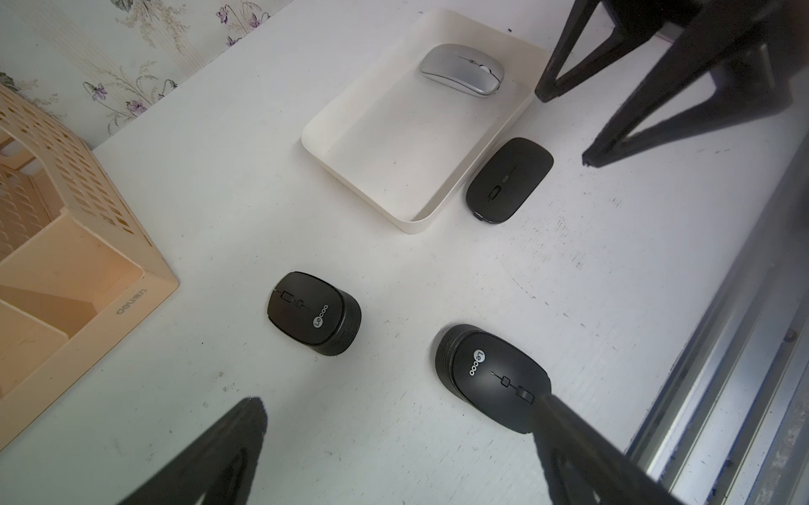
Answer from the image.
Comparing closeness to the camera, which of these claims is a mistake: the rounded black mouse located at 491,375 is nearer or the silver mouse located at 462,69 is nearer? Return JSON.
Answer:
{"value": "the silver mouse is nearer"}
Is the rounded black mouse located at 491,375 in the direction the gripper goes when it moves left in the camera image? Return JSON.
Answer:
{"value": "no"}
